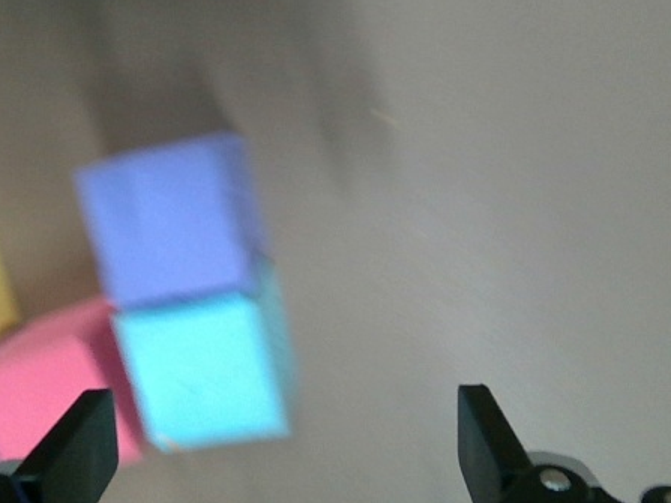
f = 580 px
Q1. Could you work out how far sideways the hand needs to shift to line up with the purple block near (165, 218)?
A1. 4.9 cm to the left

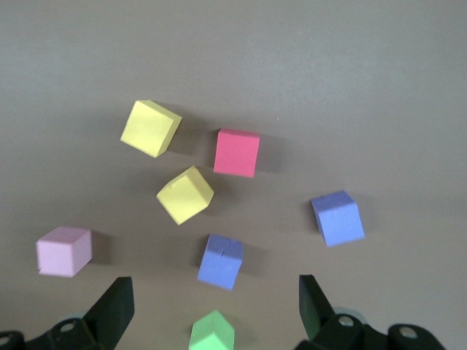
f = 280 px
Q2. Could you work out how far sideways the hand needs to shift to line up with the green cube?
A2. 2.7 cm to the left

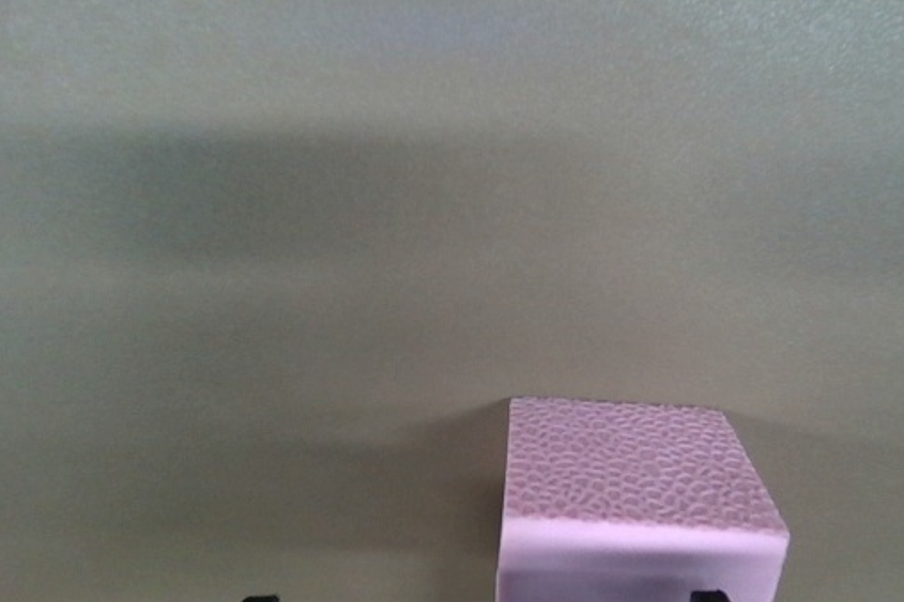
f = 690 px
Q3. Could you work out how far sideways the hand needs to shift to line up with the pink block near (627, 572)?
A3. 3.0 cm to the right

